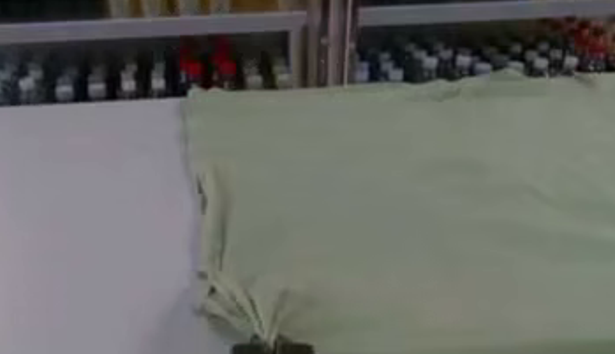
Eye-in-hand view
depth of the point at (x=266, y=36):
148.4 centimetres
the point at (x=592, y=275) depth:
34.8 centimetres
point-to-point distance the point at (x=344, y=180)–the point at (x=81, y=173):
20.6 centimetres
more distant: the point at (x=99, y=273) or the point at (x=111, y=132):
the point at (x=111, y=132)
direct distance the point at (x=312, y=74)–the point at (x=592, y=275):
101.3 centimetres
